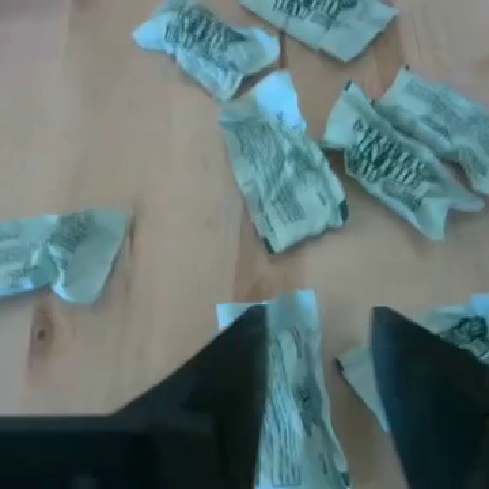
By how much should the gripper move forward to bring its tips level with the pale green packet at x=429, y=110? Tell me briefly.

About 56 mm along the axis.

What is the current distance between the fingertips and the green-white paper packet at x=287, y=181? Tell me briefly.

53 mm.

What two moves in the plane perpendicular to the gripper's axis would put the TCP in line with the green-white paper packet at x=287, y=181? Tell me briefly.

Move the gripper 8 mm left and 27 mm up.

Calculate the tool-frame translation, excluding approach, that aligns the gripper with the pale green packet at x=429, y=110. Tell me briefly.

Move 39 mm right and 49 mm up.

